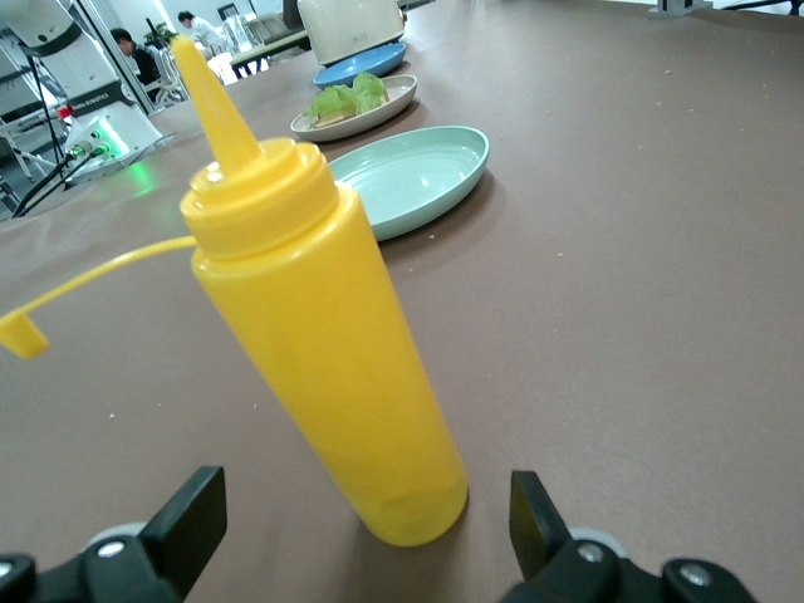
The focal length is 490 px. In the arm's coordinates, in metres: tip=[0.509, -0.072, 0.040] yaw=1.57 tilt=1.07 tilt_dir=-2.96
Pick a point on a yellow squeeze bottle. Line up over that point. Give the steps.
Yellow squeeze bottle: at (320, 346)
Where the gripper would land: (373, 480)
Offset right in the image ≈ 0.009 m (measured parallel to the ground, though from here the point appears left of the landing spot)
Offset up in the image ≈ 0.000 m
Image right, in the arm's axes = (cos(yaw), sin(yaw)) = (cos(1.57), sin(1.57)) = (0.001, 1.000)
Image up, in the arm's axes = (-sin(yaw), cos(yaw)) = (-1.000, 0.001)
Move = offset right × image right + offset up × image up = 0.009 × (0.001, 1.000) + 0.000 × (-1.000, 0.001) = (0.000, 0.009) m
New position = tip + move = (0.509, -0.072) + (0.000, 0.009) = (0.509, -0.063) m
Distance to move = √(0.000² + 0.009²) = 0.009 m
Lined up already (within 0.02 m)? 0.009 < 0.02, so yes
